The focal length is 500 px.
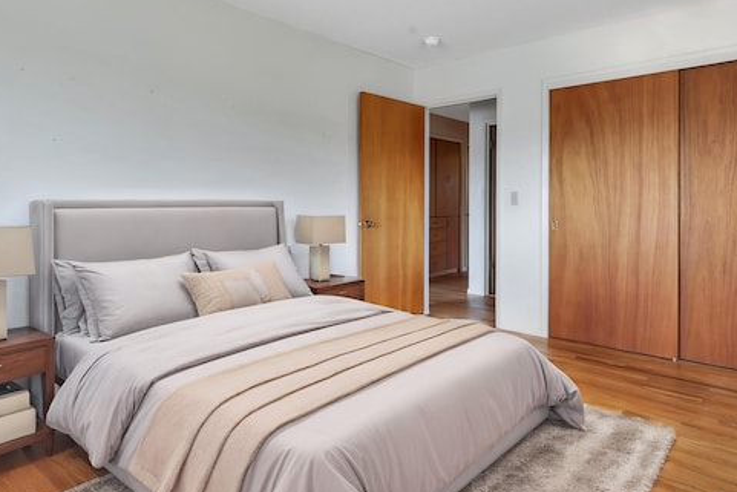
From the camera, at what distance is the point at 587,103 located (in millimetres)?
3887

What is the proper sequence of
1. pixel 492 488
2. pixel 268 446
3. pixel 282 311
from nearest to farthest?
pixel 268 446 < pixel 492 488 < pixel 282 311

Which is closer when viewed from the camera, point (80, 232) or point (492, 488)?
point (492, 488)

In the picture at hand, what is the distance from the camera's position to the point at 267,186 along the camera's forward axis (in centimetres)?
390

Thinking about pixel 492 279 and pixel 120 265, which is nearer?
pixel 120 265

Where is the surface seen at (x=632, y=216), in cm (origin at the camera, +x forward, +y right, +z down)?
(374, 206, -23)

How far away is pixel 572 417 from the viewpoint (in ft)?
8.34

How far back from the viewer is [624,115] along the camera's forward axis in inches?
146

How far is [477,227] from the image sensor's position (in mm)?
6276

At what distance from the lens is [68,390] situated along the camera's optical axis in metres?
2.28

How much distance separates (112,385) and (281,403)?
81 centimetres

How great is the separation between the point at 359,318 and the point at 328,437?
4.19 feet

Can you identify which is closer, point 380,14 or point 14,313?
point 14,313

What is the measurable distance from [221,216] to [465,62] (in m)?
2.74

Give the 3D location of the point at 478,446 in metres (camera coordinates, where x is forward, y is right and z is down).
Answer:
(1.96, 0.43, 0.78)

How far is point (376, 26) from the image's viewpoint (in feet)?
12.7

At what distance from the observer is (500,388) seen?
213 cm

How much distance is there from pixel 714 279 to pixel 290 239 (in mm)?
3183

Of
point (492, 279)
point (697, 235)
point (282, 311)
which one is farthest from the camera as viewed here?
point (492, 279)

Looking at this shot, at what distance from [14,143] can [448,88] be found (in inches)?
139

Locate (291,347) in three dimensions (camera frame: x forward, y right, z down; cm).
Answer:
(228, -33, 44)

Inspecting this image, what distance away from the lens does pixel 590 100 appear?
3.87 metres

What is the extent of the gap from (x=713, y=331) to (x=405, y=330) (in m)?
2.48
